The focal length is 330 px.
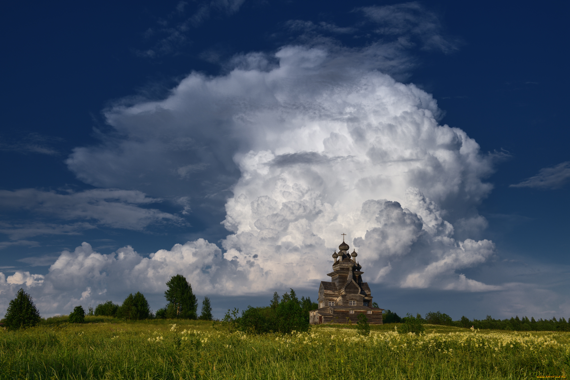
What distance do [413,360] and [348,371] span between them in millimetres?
2606

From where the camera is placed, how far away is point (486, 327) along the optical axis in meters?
60.0

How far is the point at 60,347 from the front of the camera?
10820mm

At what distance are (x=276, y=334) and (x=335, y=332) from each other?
9.29m

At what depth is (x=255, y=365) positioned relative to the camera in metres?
7.38

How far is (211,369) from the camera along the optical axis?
23.7ft

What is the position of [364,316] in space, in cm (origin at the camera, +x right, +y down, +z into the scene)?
(831, 1319, 3472)

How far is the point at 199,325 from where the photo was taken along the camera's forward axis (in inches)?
1654

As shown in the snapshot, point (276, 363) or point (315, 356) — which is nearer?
point (276, 363)

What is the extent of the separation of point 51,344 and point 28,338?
5.52ft

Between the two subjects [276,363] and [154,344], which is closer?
[276,363]

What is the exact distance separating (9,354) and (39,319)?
89.1 ft

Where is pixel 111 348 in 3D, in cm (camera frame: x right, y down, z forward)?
(-538, 492, 1038)

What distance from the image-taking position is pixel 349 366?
280 inches

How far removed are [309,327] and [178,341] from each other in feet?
37.5

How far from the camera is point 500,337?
1273 centimetres

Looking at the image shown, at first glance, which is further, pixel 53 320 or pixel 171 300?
pixel 171 300

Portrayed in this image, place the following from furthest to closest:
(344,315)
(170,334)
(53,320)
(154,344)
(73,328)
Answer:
(344,315)
(53,320)
(73,328)
(170,334)
(154,344)

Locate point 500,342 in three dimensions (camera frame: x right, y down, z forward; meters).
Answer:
(7.26, 5.12, 11.23)

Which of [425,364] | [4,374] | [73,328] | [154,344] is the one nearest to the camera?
[4,374]

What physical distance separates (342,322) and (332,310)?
2443mm

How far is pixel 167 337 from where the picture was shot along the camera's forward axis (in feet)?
39.7

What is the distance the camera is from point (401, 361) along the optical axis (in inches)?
314
